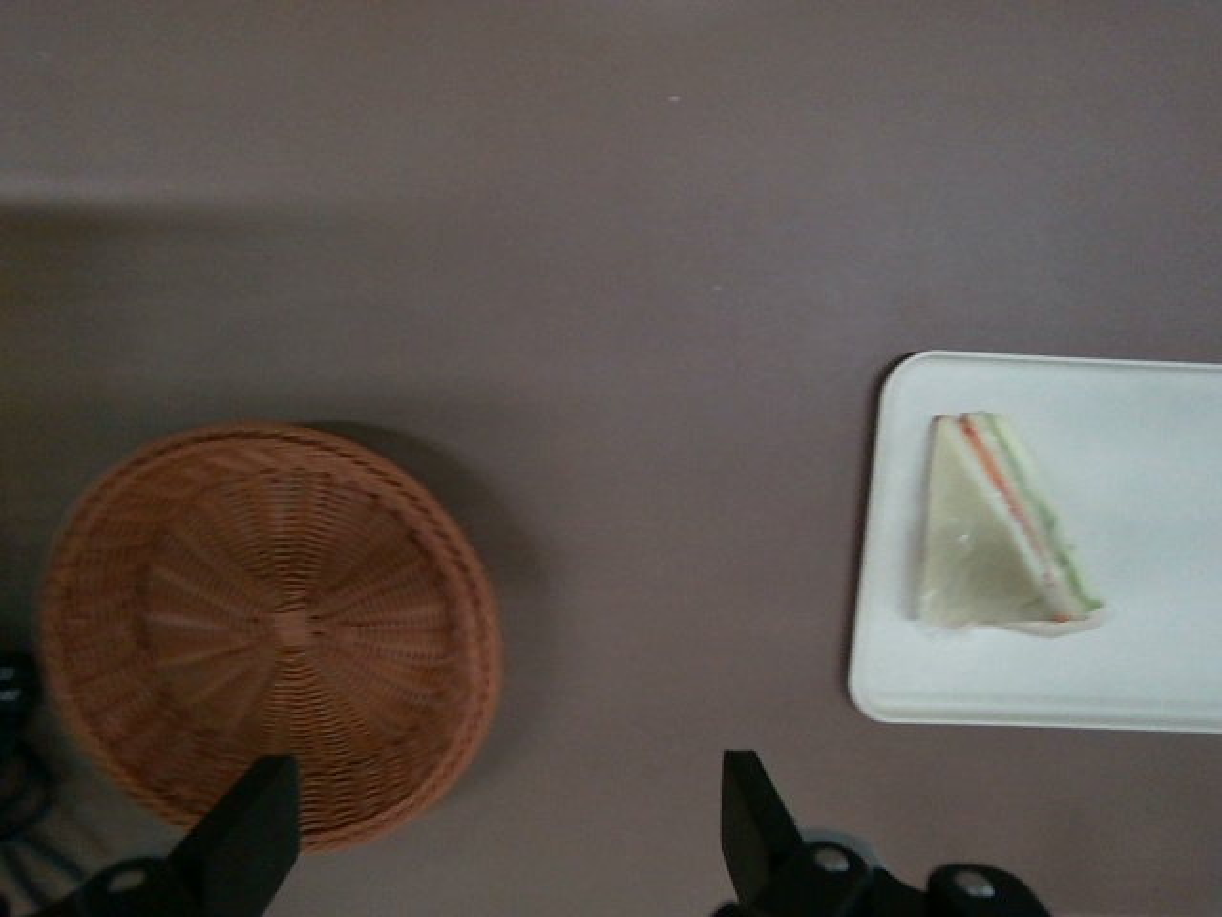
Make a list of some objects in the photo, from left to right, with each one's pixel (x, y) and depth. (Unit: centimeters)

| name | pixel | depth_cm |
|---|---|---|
| brown wicker basket | [222, 598] | 50.6 |
| wrapped sandwich | [997, 551] | 45.8 |
| white rectangular tray | [1129, 453] | 50.6 |

